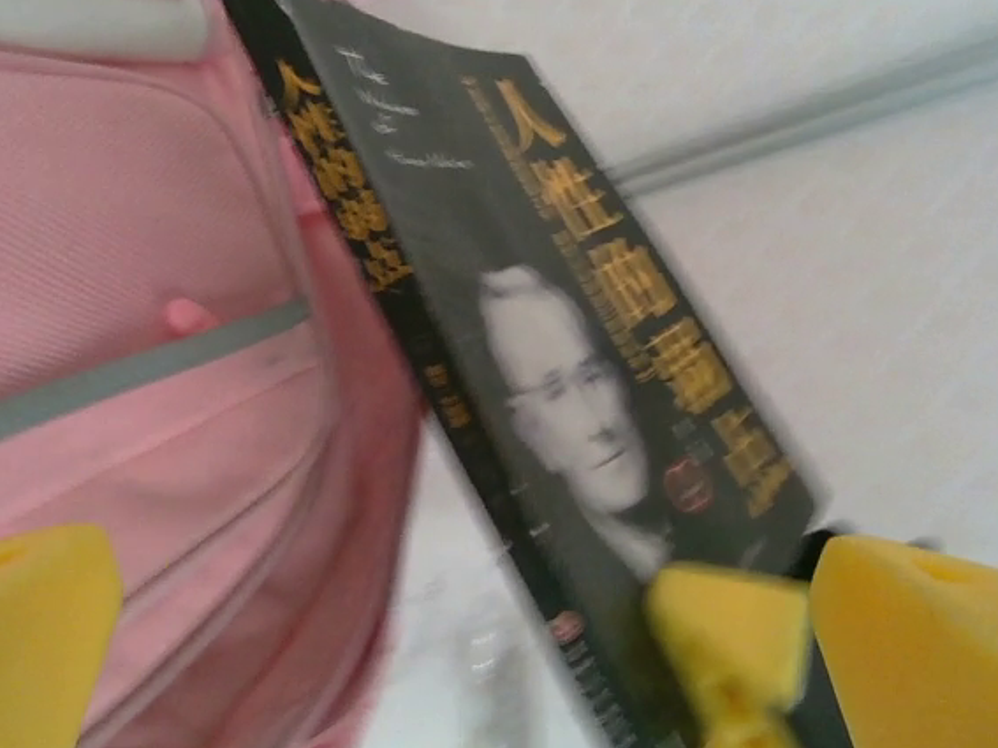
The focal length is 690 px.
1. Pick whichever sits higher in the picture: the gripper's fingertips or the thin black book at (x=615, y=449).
In the picture, the thin black book at (x=615, y=449) appears higher than the gripper's fingertips.
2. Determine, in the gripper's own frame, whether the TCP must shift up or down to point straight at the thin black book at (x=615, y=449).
It's down in the gripper's frame.
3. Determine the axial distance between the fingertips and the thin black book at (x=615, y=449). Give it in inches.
That'd be 3.4 in.
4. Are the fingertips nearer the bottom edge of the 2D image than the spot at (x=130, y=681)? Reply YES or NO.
NO.
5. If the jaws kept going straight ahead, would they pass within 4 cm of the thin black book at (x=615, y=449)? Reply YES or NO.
NO
